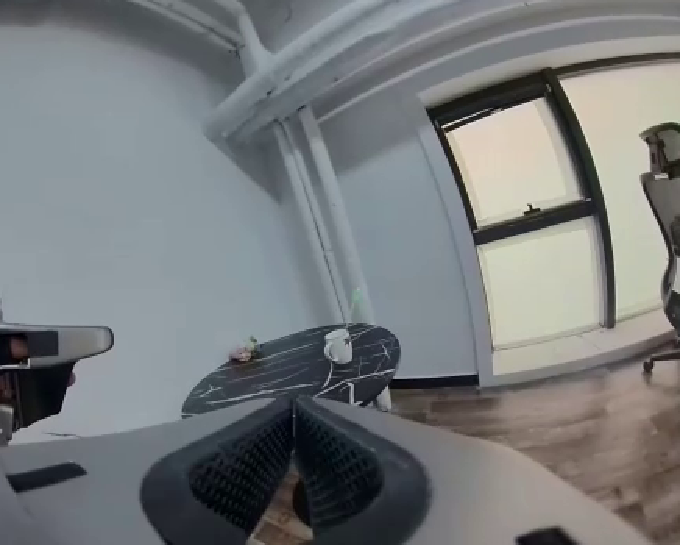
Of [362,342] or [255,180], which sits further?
[255,180]

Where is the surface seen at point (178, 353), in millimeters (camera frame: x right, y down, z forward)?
(-690, 359, 839)

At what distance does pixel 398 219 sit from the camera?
147.7 centimetres

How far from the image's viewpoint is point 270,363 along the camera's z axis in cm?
91.4

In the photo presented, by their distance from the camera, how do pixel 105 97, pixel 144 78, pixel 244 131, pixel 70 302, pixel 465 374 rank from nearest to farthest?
pixel 70 302 < pixel 105 97 < pixel 144 78 < pixel 244 131 < pixel 465 374

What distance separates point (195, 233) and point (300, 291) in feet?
2.977

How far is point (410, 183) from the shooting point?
1.405m

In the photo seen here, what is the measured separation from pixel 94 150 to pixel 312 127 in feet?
3.908

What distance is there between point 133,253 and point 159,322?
0.318m

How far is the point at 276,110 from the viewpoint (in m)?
1.268

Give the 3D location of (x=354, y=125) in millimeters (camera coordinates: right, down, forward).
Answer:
(127, -960, 1439)

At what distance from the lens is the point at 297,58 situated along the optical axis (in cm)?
92.6

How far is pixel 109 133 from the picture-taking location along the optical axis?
677mm

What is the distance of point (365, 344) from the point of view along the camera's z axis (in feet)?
2.843

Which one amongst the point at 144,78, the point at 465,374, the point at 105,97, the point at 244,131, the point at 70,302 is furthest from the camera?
the point at 465,374

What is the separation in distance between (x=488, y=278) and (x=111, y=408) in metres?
2.197

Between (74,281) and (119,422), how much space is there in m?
0.559

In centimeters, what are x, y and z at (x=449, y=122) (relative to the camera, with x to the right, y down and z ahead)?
(78.8, -101.2, 145.9)

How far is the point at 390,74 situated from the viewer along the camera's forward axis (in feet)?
4.196

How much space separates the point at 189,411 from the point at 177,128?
144.5 centimetres

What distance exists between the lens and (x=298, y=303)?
1716mm

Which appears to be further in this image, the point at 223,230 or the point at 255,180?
the point at 255,180

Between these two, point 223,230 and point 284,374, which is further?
point 223,230
